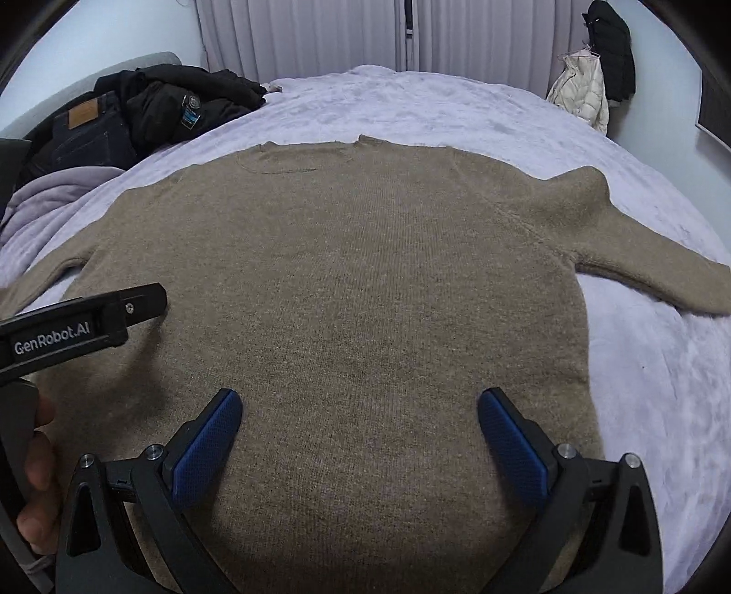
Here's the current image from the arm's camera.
Which one is deeper in the image, the spot at (x=468, y=528) or the spot at (x=479, y=133)?
spot at (x=479, y=133)
Which one is deeper in the image, the spot at (x=546, y=394) or the spot at (x=214, y=170)?
spot at (x=214, y=170)
Which one is deeper in the image, the spot at (x=348, y=436) or the spot at (x=247, y=325)?
spot at (x=247, y=325)
